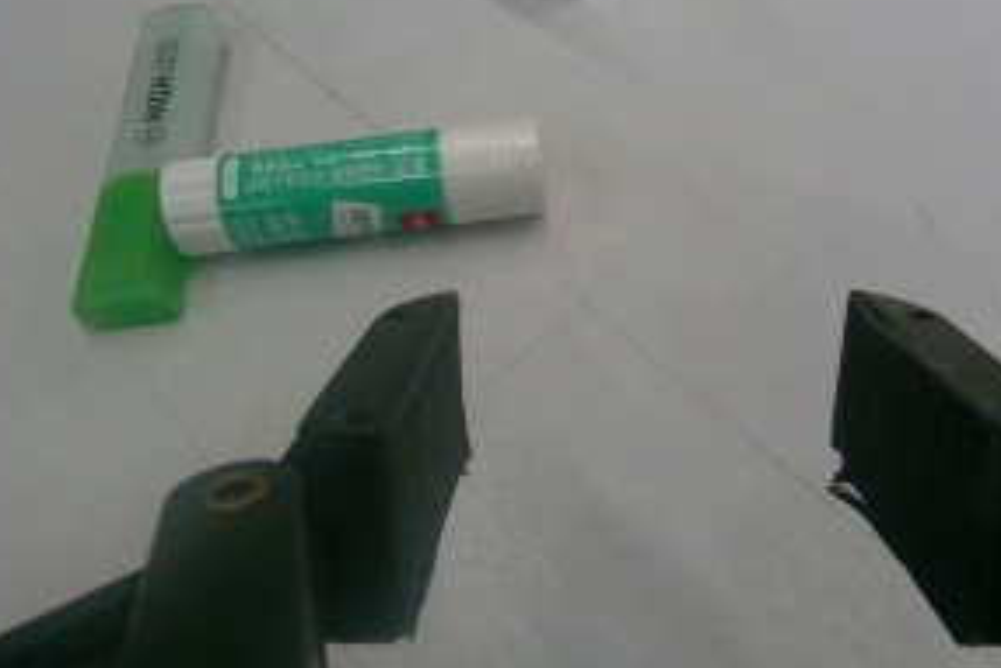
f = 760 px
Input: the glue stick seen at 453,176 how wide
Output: 2.5 cm
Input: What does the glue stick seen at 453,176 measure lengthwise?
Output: 9.5 cm
